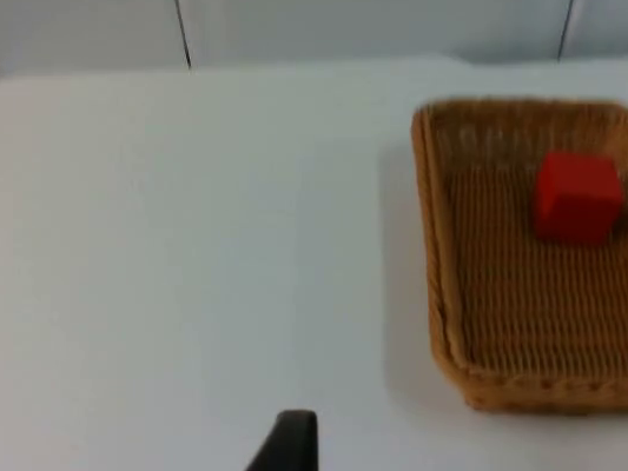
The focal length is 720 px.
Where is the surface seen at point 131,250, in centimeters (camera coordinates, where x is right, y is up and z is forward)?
(-14.3, -1.2, 57.2)

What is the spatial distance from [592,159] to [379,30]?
0.301 m

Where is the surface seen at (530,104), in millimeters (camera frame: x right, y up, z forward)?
(180, 109, 601)

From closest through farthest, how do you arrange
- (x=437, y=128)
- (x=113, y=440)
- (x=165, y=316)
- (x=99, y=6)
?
(x=113, y=440), (x=165, y=316), (x=437, y=128), (x=99, y=6)

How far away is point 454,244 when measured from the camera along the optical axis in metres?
0.556

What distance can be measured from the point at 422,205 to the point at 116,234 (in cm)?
24.7

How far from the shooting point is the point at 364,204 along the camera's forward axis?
0.608 m

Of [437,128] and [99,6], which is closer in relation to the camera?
[437,128]

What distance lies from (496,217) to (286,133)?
0.219 metres

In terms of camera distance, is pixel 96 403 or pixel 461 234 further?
pixel 461 234

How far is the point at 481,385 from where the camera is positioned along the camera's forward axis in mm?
404

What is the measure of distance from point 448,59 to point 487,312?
1.211 ft

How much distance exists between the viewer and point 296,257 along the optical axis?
1.849 feet

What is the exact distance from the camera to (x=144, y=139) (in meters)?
0.681

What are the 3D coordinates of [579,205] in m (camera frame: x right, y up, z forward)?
(0.192, 0.022, 0.521)

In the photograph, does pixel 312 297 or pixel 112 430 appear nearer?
pixel 112 430

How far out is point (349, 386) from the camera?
1.554 ft

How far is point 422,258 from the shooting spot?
0.560m

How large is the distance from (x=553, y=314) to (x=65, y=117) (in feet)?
1.591

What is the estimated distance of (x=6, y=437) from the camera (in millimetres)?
452

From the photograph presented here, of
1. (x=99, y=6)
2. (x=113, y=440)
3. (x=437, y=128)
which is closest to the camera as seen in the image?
(x=113, y=440)

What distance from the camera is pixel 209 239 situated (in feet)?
1.902

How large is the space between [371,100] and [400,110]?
32mm
